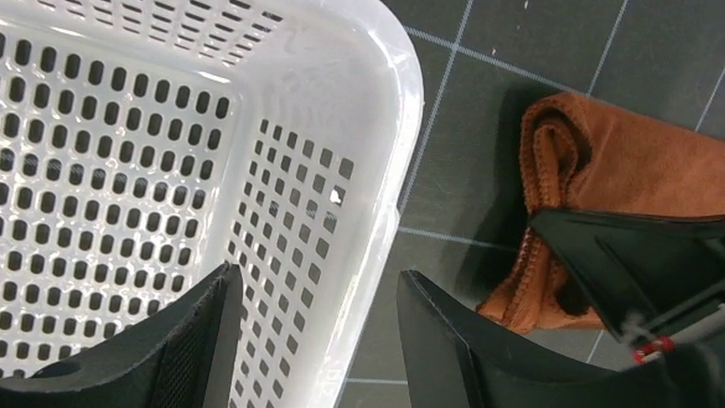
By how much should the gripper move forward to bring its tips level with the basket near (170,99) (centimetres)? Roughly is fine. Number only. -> 11
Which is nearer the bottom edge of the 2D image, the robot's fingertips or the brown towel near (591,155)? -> the robot's fingertips
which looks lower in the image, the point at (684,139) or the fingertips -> the fingertips
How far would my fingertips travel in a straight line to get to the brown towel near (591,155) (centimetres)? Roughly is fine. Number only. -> 20
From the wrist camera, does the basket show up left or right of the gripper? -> left
